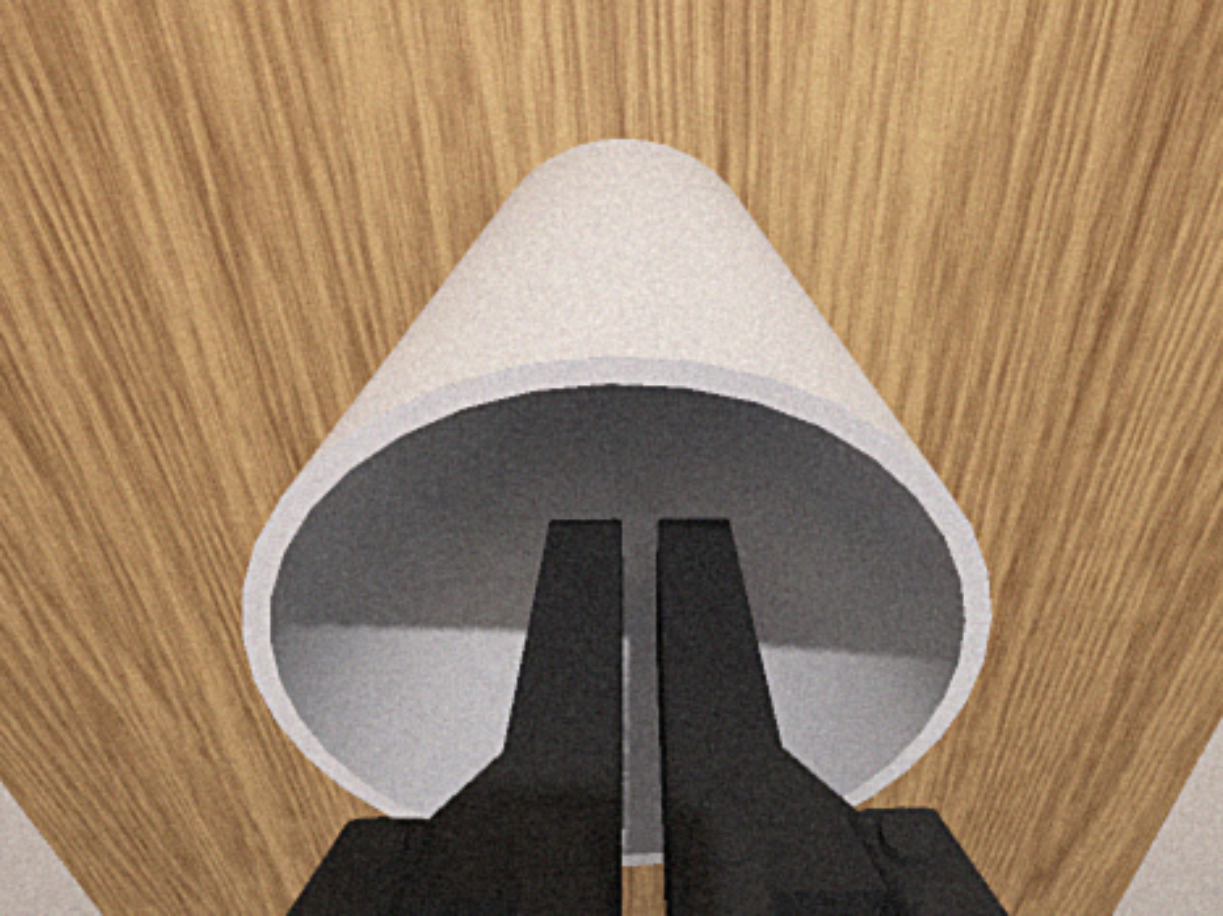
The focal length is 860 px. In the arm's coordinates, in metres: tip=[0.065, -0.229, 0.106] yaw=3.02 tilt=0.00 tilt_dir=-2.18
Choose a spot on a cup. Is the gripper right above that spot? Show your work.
Cup: at (478, 489)
Going straight down, the gripper lands at: (634, 283)
Offset right in the image ≈ -0.029 m
Offset up in the image ≈ -0.019 m
Image right, in the arm's axes = (cos(yaw), sin(yaw)) = (cos(3.02), sin(3.02)) = (-0.993, 0.121)
Image up, in the arm's axes = (-sin(yaw), cos(yaw)) = (-0.121, -0.993)
Move = offset right × image right + offset up × image up = -0.029 × (-0.993, 0.121) + (-0.019) × (-0.121, -0.993) = (0.031, 0.015) m
New position = tip + move = (0.065, -0.229) + (0.031, 0.015) = (0.096, -0.214) m
Distance to move = √(0.031² + 0.015²) = 0.034 m
Lined up (within 0.02 m)? 0.034 ≥ 0.02, so no
